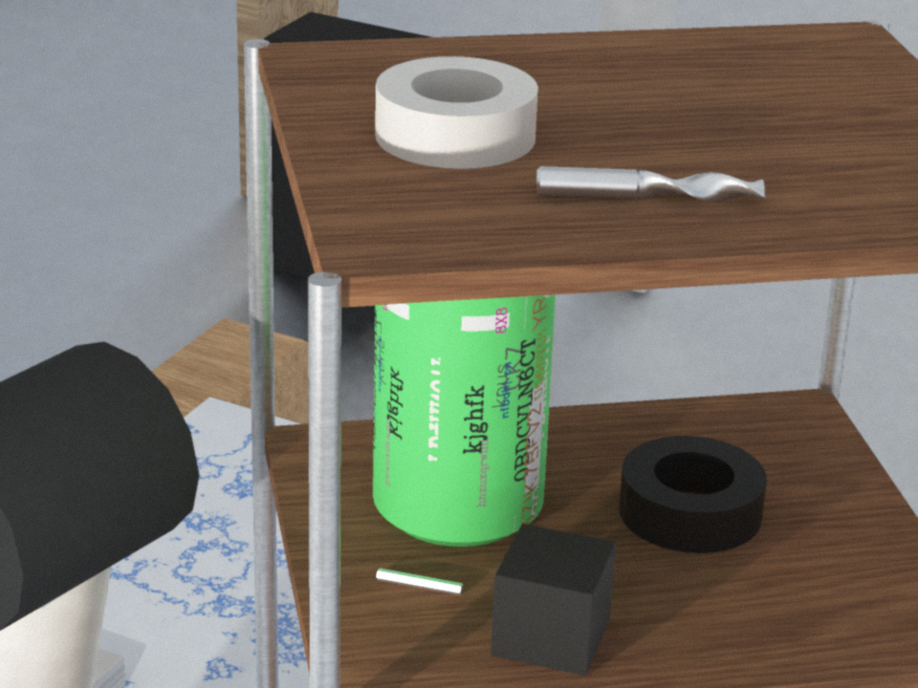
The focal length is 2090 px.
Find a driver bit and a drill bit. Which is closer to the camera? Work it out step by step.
Driver bit: at (420, 581), depth ~ 78.8 cm
Drill bit: at (640, 184), depth ~ 68.7 cm
Depths: 68.7 < 78.8
Answer: drill bit
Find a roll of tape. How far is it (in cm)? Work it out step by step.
Pixel: (688, 514)
Edges: (621, 486), (763, 502)
Span in pixels = sqrt((763 - 621)**2 + (502 - 486)**2) = 143 px
Actual span ~ 5.6 cm
Depth = focal length * actual span / span in pixels = 2090 * 5.6 / 143 = 81.8 cm
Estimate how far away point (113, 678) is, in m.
1.281
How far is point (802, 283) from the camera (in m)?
3.315
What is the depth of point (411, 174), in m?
0.704
